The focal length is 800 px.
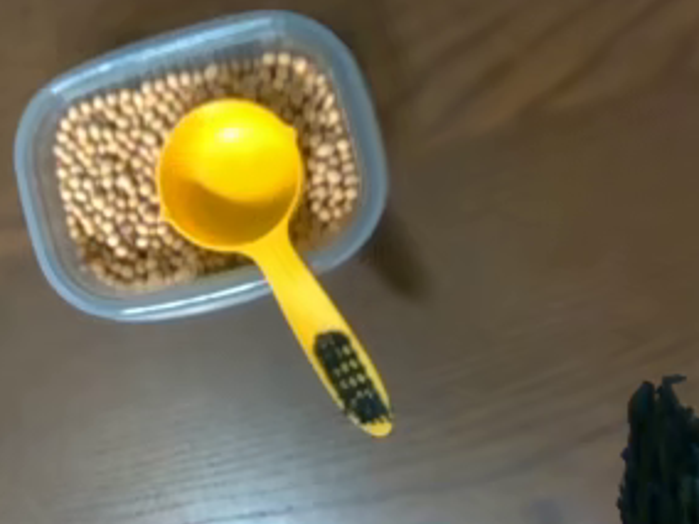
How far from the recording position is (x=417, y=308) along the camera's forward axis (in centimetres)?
41.5

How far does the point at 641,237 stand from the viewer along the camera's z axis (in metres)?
0.41

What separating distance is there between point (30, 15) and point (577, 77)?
0.941 ft

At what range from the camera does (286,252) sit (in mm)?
339

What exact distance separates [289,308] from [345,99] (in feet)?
0.30

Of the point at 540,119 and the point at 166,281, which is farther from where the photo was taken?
the point at 540,119

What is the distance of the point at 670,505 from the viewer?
0.282ft

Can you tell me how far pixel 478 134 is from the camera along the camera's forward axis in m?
0.41

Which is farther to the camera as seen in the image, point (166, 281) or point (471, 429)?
point (471, 429)

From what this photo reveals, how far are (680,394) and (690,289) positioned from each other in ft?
0.17

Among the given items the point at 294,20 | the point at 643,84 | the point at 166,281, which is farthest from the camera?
the point at 643,84

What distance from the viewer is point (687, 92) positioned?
406 mm

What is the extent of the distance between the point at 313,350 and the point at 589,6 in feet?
0.71

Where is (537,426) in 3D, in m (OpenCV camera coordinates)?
(0.089, 0.079, 0.417)

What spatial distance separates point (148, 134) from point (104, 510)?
20.7 centimetres

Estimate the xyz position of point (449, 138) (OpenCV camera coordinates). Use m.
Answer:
(0.048, -0.062, 0.411)

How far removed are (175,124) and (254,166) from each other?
0.04 metres

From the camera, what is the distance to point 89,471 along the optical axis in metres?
0.42

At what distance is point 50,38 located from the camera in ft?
1.35

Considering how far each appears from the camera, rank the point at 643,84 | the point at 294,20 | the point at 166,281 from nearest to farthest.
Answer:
the point at 294,20
the point at 166,281
the point at 643,84

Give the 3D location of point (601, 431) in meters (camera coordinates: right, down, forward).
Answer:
(0.118, 0.080, 0.416)

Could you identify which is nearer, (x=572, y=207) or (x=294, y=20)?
(x=294, y=20)

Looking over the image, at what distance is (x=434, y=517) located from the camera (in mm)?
421
